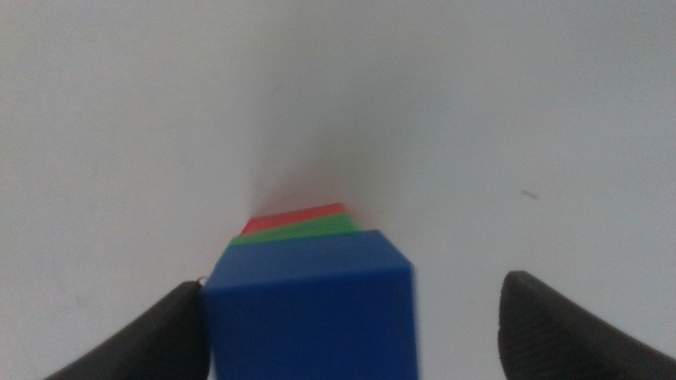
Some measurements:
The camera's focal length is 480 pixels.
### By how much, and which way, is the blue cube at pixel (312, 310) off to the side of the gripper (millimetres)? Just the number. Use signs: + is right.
-11

